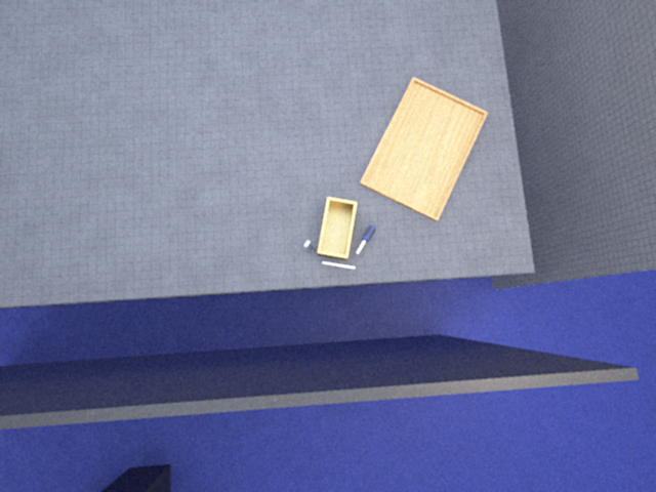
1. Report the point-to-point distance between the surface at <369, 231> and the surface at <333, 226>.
around 8.6 cm
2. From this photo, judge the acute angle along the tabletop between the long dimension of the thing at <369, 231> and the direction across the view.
around 59°
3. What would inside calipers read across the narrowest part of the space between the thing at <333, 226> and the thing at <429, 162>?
around 5.9 cm
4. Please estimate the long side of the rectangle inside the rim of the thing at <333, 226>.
around 12.0 cm
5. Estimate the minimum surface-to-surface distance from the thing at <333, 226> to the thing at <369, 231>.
around 1.9 cm
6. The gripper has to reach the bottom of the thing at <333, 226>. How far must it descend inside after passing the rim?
around 5.1 cm
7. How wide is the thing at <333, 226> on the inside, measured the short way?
around 5.7 cm
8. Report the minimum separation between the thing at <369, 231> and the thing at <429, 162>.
around 8.1 cm
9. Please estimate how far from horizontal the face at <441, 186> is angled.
around 0°
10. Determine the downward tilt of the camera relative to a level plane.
around 81°
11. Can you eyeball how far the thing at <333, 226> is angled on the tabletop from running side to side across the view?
around 80°
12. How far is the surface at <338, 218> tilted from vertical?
around 90°
